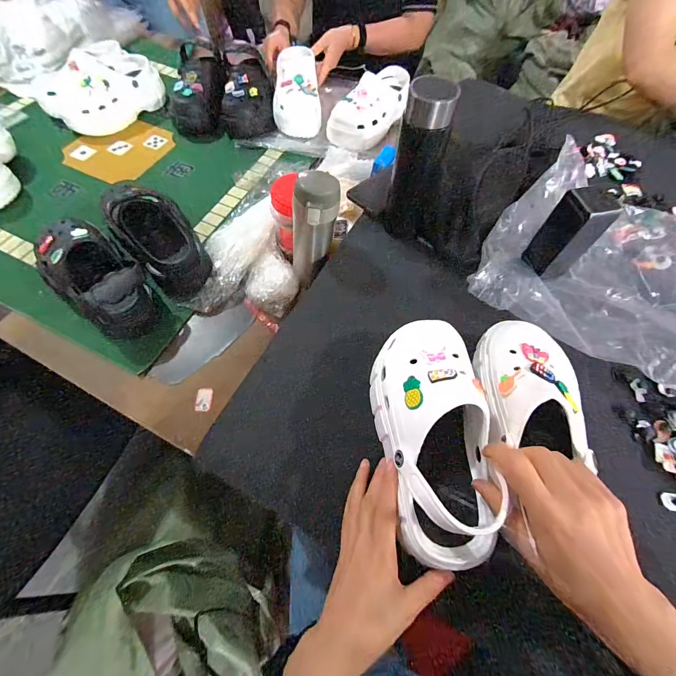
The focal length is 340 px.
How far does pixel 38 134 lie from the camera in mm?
778

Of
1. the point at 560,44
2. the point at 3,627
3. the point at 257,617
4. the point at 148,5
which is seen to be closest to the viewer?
the point at 257,617

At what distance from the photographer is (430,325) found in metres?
0.396

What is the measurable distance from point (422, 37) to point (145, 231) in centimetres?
96.0

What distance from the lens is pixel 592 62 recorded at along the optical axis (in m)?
0.781

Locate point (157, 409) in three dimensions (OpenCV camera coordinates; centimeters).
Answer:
(-28.1, 11.2, 52.6)

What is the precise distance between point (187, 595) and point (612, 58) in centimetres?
143.6

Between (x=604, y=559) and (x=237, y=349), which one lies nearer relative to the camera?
(x=604, y=559)

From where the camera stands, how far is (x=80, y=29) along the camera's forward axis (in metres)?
0.967

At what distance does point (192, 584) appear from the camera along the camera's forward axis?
2.227 feet

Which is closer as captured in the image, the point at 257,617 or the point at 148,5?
the point at 257,617

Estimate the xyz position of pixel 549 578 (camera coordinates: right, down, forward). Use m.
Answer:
(0.161, 0.182, 0.255)

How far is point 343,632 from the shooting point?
0.922 feet

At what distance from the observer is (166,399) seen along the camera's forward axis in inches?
21.06

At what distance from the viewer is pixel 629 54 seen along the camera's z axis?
0.693m

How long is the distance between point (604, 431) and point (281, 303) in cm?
49.4

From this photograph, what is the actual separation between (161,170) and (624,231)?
3.074ft

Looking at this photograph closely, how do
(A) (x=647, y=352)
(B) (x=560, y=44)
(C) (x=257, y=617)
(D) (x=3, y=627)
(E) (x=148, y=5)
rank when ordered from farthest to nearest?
(B) (x=560, y=44) > (E) (x=148, y=5) > (D) (x=3, y=627) > (C) (x=257, y=617) > (A) (x=647, y=352)

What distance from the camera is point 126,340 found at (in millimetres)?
537

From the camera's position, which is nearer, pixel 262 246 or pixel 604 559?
pixel 604 559

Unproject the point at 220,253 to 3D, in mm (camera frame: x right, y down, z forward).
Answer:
(-210, -151, 601)

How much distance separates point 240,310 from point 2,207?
0.548 metres

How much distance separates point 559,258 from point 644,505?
1.050ft
